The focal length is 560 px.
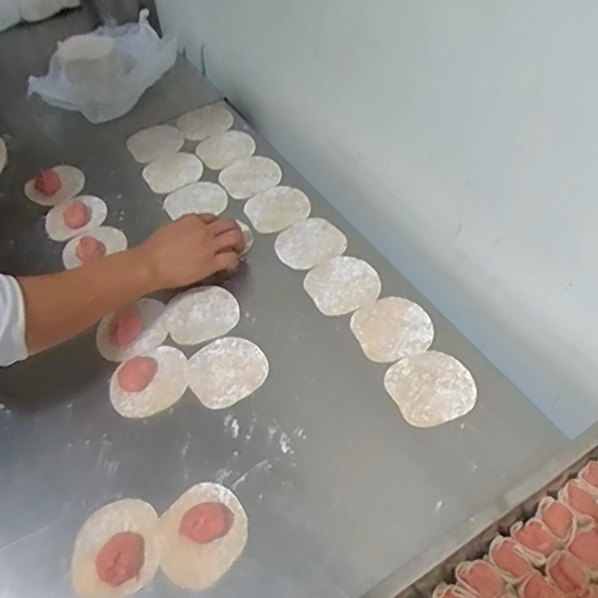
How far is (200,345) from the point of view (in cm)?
63.0

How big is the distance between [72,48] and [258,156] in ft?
1.259

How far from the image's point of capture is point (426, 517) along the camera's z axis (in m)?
0.503

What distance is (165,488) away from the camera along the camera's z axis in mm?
525

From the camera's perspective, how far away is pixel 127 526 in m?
0.511

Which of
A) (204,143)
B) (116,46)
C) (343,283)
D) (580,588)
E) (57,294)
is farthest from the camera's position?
(116,46)

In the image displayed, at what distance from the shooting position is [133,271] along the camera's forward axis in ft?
1.960

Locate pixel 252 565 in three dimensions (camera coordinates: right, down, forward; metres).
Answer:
(-0.041, 0.231, 0.485)

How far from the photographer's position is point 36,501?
1.747 feet

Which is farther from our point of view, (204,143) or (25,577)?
(204,143)

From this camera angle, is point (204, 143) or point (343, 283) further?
point (204, 143)

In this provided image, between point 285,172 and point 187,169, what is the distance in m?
0.146

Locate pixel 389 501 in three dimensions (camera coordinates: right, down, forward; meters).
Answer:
(0.083, 0.185, 0.517)

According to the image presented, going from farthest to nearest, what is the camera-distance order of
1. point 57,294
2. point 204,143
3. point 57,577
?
point 204,143 > point 57,294 > point 57,577

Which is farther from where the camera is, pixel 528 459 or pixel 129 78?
pixel 129 78

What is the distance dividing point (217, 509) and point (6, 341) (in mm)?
240

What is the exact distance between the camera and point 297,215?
736 mm

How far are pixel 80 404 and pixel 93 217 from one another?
0.954ft

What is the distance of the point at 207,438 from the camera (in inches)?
21.86

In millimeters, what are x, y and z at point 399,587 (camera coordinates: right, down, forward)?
(75, 218, 425)

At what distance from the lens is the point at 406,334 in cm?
61.6

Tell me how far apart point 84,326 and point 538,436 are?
463 mm

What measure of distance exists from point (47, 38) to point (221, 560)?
0.870 meters
